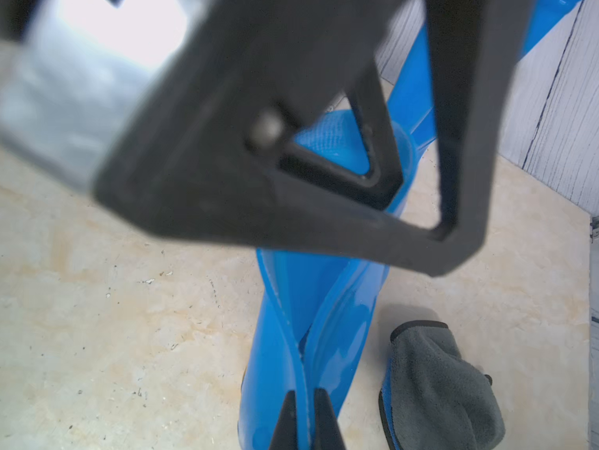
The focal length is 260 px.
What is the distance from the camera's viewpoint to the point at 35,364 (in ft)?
0.859

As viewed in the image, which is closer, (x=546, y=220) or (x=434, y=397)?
(x=434, y=397)

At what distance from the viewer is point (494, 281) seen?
407mm

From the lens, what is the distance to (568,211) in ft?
1.638

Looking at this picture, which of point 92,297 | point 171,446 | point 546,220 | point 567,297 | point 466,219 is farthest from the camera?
point 546,220

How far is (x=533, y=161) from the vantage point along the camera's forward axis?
0.523 metres

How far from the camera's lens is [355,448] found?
0.291 m

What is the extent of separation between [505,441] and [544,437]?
0.068 meters

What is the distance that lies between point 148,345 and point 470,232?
0.325 m

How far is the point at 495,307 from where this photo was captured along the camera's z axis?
0.391 meters

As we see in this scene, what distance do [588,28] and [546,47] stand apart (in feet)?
0.148

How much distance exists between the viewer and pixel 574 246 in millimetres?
471

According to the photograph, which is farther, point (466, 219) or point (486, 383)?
point (486, 383)

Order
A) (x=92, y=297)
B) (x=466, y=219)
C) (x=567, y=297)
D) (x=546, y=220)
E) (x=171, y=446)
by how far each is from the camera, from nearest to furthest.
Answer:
(x=466, y=219) → (x=171, y=446) → (x=92, y=297) → (x=567, y=297) → (x=546, y=220)

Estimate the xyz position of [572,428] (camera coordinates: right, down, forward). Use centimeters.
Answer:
(39.1, 27.0, 35.0)

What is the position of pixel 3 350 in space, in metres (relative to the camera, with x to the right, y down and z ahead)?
(-0.288, 0.114, 0.261)

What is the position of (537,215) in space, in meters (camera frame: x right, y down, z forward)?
(0.442, -0.015, 0.477)

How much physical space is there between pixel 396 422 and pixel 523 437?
210 mm

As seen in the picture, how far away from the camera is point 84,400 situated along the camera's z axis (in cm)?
25.9

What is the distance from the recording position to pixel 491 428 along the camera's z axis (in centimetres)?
26.9

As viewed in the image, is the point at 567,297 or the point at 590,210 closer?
the point at 567,297

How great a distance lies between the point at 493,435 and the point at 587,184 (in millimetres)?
521
